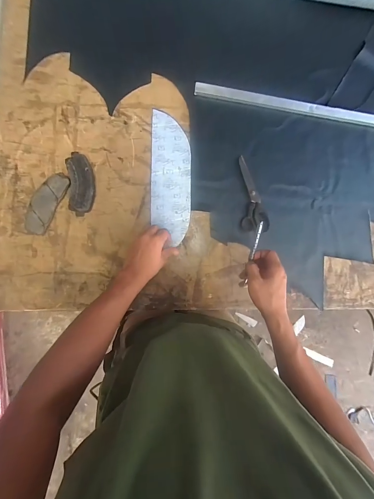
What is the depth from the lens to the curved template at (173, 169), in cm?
60.2
